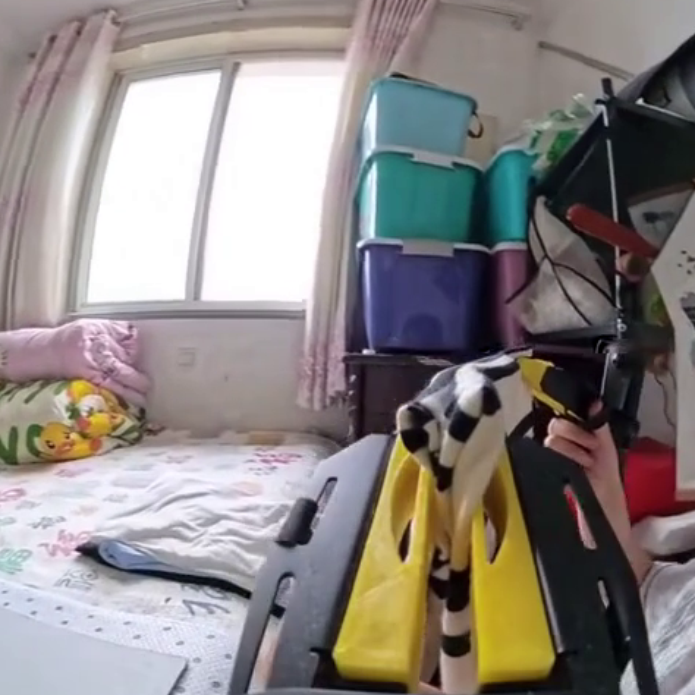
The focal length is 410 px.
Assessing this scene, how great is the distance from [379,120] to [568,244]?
3.861ft

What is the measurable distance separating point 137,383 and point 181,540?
6.596 feet

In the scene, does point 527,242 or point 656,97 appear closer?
point 656,97

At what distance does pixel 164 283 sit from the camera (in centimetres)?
324.7

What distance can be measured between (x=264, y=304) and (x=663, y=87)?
8.628 feet

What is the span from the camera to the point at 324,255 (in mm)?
2707

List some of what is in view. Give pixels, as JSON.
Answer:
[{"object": "striped shirt", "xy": [461, 445]}]

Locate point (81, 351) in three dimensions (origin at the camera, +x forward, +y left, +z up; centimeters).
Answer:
(228.8, 161.9, 3.3)

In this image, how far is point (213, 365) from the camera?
2981 millimetres

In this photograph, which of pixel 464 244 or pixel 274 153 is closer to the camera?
pixel 464 244

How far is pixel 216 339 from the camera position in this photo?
2984mm

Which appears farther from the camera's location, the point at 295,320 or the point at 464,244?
the point at 295,320

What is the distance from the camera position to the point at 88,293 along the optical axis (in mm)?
3261

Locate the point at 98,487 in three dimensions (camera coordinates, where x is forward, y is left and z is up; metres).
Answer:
(1.668, 1.161, -0.571)

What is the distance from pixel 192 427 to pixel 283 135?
2.33 m

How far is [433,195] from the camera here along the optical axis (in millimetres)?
2046

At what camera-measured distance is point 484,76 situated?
275.5 centimetres

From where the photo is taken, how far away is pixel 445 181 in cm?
203.9
